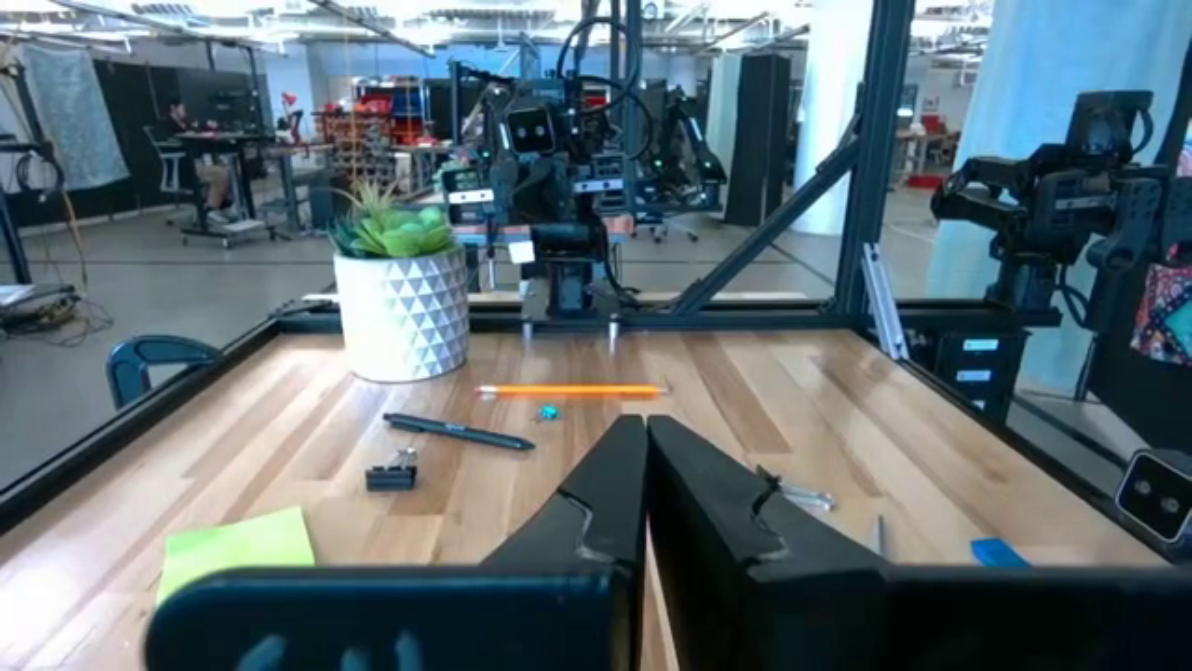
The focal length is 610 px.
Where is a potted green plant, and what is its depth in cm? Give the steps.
Position in the image: (399, 252)
Endpoints: (337, 287), (464, 269)
Apparent size = √((464 − 337)² + (287 − 269)²) = 128 px
Real size ≈ 12.6 cm
Distance from the camera = focal length × real size ÷ apparent size = 610 × 12.6 ÷ 128 = 60.0 cm
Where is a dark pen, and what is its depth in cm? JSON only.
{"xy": [406, 422], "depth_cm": 52.5}
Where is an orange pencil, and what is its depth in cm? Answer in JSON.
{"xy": [507, 390], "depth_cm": 59.7}
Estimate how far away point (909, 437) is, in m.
0.513
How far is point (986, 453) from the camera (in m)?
0.487
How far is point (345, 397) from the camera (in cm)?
58.1
